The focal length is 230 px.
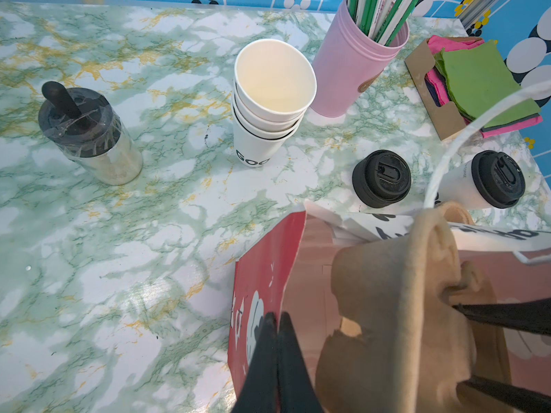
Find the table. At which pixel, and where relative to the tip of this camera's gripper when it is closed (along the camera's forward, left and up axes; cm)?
(109, 267), offset (20.0, 21.0, -2.7)

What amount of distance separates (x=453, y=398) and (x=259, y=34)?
1.753 feet

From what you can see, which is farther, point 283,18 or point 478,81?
point 478,81

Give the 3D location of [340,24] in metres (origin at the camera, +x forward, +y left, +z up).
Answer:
(0.308, -0.090, 0.237)

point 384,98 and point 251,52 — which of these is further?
point 384,98

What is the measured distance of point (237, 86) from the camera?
0.222m

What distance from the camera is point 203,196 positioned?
1.137 feet

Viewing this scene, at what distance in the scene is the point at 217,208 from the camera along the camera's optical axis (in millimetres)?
348

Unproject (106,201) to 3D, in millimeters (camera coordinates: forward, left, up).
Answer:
(312, 228, 7)

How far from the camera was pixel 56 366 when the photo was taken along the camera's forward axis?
266 millimetres

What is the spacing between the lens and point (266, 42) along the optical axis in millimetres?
237

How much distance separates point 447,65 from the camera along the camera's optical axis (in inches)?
18.91

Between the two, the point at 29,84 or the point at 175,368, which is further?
the point at 29,84

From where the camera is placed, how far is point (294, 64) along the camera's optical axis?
0.833 ft

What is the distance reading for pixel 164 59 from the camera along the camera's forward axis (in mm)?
376

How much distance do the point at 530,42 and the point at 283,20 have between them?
66.2 cm

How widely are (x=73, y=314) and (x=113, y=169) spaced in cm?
16.6

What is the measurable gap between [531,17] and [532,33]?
0.037 meters

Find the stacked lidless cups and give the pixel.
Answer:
(270,103)
